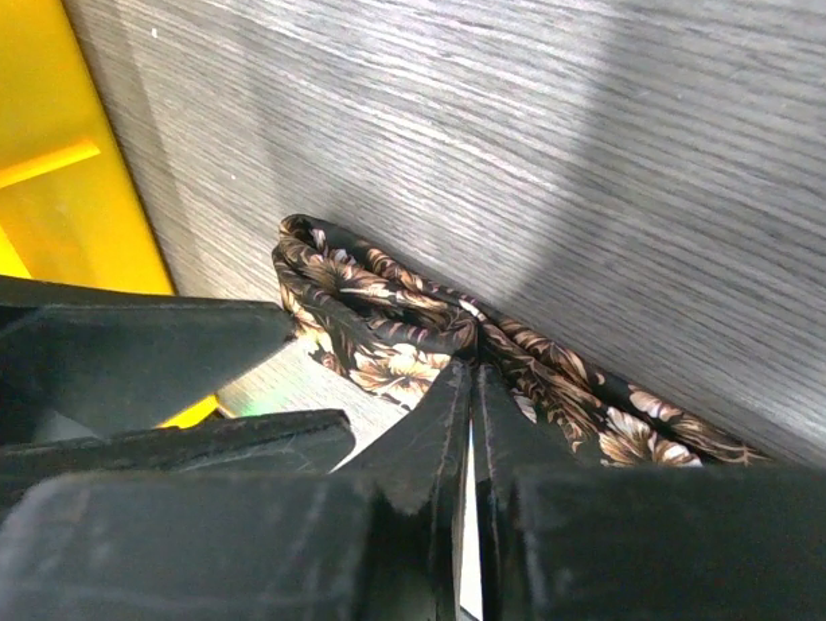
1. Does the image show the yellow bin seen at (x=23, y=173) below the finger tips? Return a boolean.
False.
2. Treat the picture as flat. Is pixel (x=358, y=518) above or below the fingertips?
Pixel (x=358, y=518) appears below the fingertips in the picture.
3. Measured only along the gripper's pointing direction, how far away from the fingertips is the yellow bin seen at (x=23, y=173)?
The yellow bin seen at (x=23, y=173): 7.8 cm.
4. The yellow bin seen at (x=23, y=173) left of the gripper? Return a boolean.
True
